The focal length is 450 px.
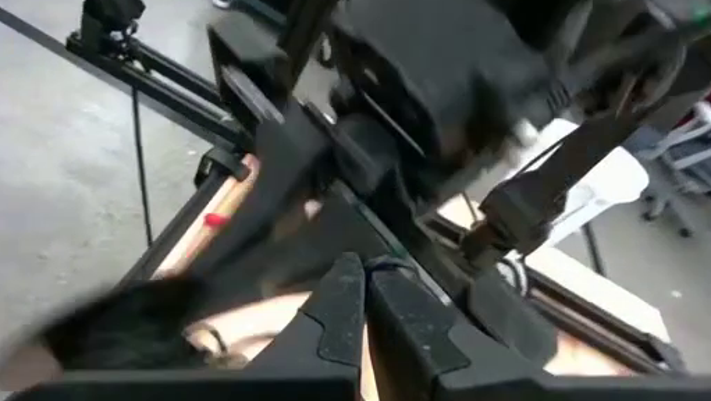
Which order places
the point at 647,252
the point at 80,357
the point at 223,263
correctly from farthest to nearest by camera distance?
the point at 647,252 → the point at 223,263 → the point at 80,357

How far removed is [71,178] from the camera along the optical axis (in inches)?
50.81

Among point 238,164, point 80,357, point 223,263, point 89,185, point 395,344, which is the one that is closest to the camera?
point 395,344

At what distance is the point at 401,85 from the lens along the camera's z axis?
0.423 ft

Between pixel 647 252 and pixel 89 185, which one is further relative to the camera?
pixel 647 252

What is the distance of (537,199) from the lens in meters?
0.55

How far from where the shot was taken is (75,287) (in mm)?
1096

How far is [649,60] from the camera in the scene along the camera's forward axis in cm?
19.6

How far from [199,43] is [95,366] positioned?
2188 millimetres

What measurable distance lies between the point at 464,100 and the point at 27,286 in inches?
49.83

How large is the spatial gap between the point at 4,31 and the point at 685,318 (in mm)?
3441

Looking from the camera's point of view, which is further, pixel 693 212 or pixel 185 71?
pixel 693 212

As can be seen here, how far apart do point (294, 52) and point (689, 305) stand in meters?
2.98

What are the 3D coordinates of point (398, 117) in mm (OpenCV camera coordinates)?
(13, -26, 144)

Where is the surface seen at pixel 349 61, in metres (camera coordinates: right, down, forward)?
(-0.002, -0.044, 0.144)

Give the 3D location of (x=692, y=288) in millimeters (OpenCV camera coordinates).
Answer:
(1989, 524, 2805)

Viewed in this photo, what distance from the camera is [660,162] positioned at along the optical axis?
3.22m

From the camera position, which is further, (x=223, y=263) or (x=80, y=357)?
(x=223, y=263)

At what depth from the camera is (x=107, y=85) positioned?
1.61 m

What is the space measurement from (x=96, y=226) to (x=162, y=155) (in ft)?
1.22

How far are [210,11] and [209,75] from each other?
1.902ft

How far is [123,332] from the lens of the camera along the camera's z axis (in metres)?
0.13

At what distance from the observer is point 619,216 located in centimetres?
302.6
